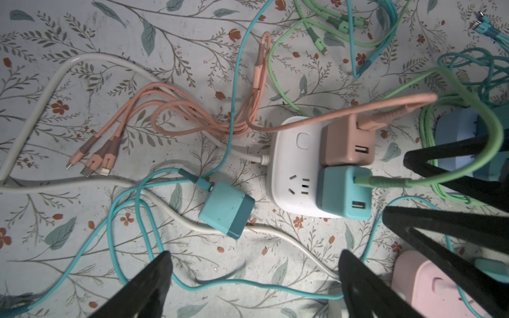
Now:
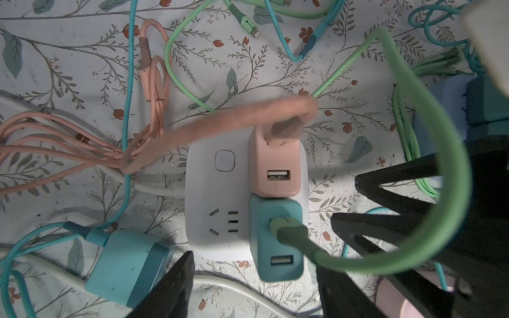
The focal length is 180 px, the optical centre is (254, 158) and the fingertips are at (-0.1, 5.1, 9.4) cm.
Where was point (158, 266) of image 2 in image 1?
[249, 210]
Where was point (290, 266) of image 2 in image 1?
[363, 209]
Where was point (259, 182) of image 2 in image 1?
[348, 152]
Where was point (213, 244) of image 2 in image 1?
[290, 200]
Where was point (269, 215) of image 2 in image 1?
[353, 174]
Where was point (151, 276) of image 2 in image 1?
[244, 216]
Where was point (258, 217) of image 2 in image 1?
[342, 176]
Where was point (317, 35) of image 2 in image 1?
[371, 60]
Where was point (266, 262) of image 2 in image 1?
[349, 204]
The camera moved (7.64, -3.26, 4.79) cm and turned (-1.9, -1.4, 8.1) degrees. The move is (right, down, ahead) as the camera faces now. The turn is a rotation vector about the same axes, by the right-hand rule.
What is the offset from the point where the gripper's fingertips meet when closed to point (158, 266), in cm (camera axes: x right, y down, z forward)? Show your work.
In image 1: (249, 210)
Lens distortion: small
Without the rotation = (249, 210) rotated by (1.9, 1.4, -8.1) degrees = (260, 203)
Shift in x = 260 - 158 = 102 px
Pixels from centre = 260 - 254 = 6 px
Depth = (focal length * move right - pixels from centre * move ahead) / shift = (180 * 7.64 - 6 * 4.79) / 102 = (1375.2 - 28.74) / 102 = 1346.46 / 102 = 13.2 cm
Right of the camera ≈ -7.1 cm
Down from the camera ≈ 7.5 cm
From the fingertips = (right, down, depth) - fingertips = (-7.1, 7.5, 13.2) - (-0.1, 5.1, 9.4) = (-7.0, 2.4, 3.8) cm
Between the fingers? no
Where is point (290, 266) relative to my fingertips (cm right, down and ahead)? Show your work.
In image 1: (363, 209)
Lens distortion: small
Without the rotation = (363, 209) rotated by (1.9, 1.4, -8.1) degrees = (374, 187)
Shift in x = 374 - 290 = 84 px
Pixels from centre = 374 - 254 = 120 px
Depth = (focal length * move right - pixels from centre * move ahead) / shift = (180 * 7.64 - 120 * 4.79) / 84 = (1375.2 - 574.8) / 84 = 800.4 / 84 = 9.5 cm
Right of the camera ≈ 1.9 cm
Down from the camera ≈ 5.4 cm
From the fingertips = (right, down, depth) - fingertips = (1.9, 5.4, 9.5) - (-0.1, 5.1, 9.4) = (2.0, 0.3, 0.1) cm
Between the fingers? yes
